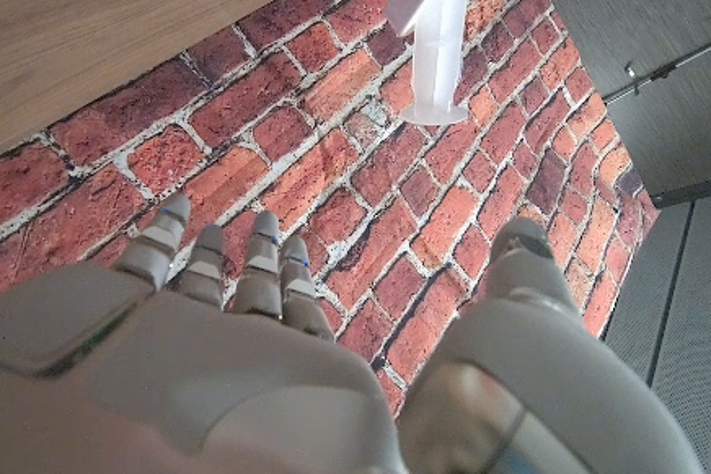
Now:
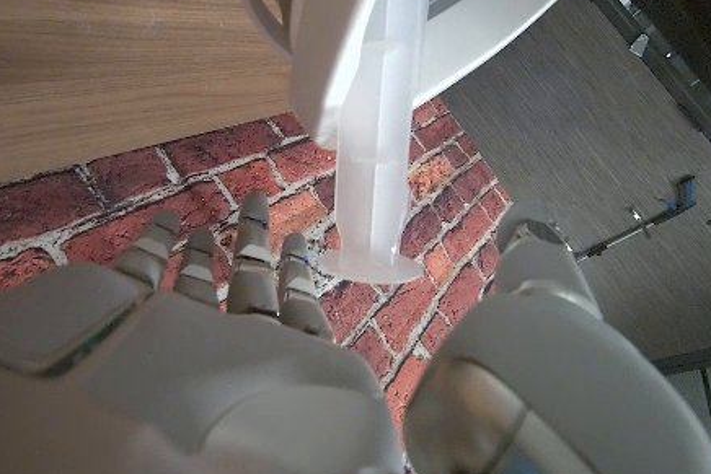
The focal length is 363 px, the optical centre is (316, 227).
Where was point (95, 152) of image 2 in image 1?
[192, 39]
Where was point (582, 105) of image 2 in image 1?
out of view
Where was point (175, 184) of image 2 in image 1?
[253, 58]
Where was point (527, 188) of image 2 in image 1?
[593, 5]
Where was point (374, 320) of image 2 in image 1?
[423, 159]
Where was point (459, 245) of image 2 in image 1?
[505, 84]
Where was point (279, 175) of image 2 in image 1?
[336, 36]
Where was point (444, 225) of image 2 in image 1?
[491, 66]
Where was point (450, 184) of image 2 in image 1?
[501, 20]
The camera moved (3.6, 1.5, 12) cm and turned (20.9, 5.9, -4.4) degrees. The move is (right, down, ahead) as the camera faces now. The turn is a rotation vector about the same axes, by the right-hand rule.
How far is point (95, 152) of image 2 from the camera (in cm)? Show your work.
Same point in image 1: (192, 39)
Lens distortion: small, but non-square pixels can throw off triangulation
Depth ≈ 39.2 cm
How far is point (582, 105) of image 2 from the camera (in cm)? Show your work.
Same point in image 1: out of view, so can't triangulate
Depth ≈ 158.6 cm
